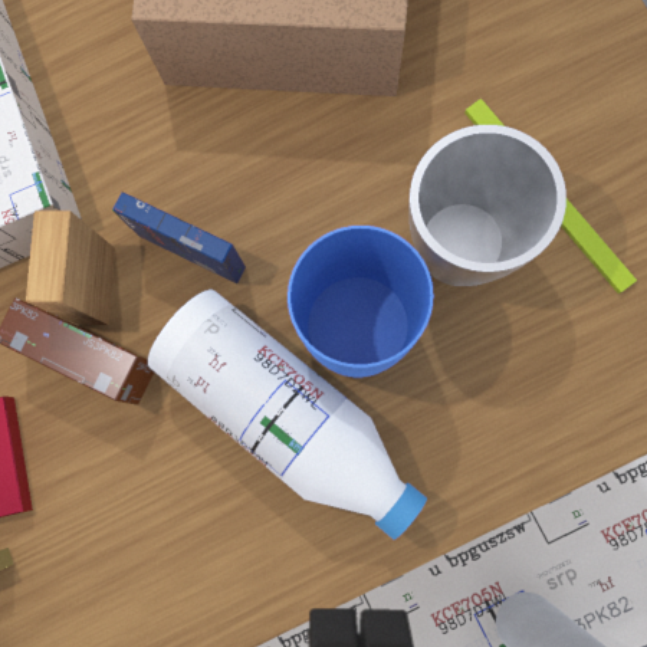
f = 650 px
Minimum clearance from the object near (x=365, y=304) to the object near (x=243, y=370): 0.6 cm
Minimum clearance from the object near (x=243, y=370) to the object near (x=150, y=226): 1.4 cm
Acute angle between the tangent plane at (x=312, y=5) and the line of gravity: 90 deg
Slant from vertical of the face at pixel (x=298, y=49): 0 deg
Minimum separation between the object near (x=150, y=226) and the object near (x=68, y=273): 1.8 cm
